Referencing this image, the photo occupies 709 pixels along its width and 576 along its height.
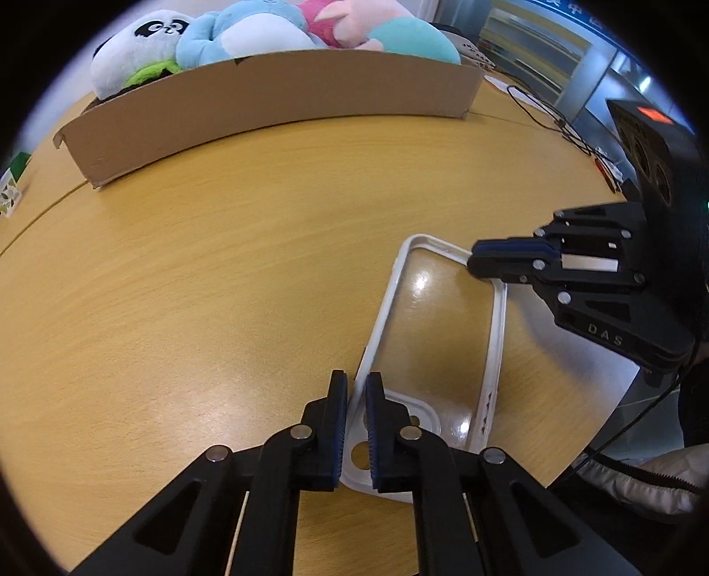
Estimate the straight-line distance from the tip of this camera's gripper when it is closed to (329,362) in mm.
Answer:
20

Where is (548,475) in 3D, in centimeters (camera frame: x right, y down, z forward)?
(13.5, 11.9, 12.7)

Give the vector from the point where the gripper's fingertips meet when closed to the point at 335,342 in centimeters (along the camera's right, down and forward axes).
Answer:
(-1.1, -1.5, 1.8)

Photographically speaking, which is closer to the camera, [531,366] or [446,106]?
[531,366]

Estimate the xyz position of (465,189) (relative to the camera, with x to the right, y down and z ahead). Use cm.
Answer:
(9.8, -10.4, 21.5)

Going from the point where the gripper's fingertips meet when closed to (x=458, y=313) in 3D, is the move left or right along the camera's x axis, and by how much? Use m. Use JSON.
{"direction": "right", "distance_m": 0.065}

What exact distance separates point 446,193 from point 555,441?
0.214 meters

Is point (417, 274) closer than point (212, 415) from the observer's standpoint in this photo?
No

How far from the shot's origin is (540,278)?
0.125 meters

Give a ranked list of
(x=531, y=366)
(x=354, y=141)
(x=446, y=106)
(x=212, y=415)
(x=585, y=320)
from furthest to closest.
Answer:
(x=446, y=106)
(x=354, y=141)
(x=531, y=366)
(x=212, y=415)
(x=585, y=320)

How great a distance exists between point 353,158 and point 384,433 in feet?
0.692

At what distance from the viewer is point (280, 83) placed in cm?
17.0

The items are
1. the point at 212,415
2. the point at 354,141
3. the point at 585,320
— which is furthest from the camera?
the point at 354,141

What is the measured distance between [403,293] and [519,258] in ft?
0.252

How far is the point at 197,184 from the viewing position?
18.0 cm

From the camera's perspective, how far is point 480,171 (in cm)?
23.2

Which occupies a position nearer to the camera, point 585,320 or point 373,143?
point 585,320

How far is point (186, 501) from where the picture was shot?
0.154 ft

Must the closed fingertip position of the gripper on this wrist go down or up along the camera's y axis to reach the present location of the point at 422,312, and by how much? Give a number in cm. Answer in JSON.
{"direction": "up", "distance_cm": 3.1}

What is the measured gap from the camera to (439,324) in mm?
159

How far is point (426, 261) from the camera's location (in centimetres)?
17.5

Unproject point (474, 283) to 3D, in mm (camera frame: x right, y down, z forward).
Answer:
(81, -16, 173)

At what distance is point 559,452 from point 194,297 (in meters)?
0.270

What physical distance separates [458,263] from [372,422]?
132mm

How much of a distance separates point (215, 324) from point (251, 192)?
0.339 ft

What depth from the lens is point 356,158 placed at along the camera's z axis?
0.209m

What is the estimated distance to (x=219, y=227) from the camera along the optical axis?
167 millimetres
